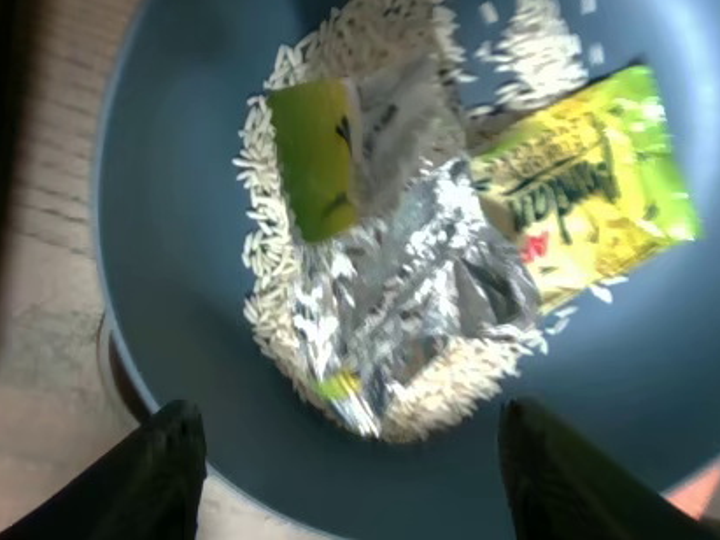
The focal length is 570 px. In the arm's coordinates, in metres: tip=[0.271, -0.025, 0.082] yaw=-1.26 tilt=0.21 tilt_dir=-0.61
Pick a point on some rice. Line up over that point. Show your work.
Rice: at (393, 21)
Spot straight below the gripper: (305, 250)
Error right in the picture ≈ 0.025 m
Error up in the picture ≈ 0.065 m
Picture right, in the arm's axes = (cos(yaw), sin(yaw)) = (cos(-1.26), sin(-1.26)) = (0.306, -0.952)
Picture up, in the arm's axes = (-sin(yaw), cos(yaw)) = (0.952, 0.306)
Move = error right × picture right + error up × picture up = 0.025 × (0.306, -0.952) + 0.065 × (0.952, 0.306) = (0.070, -0.004) m
Goal = tip + move = (0.271, -0.025) + (0.070, -0.004) = (0.341, -0.029) m
Distance to move = √(0.070² + (-0.004)²) = 0.070 m
Lined up to begin with (within 0.02 m)? 0.070 ≥ 0.02, so no
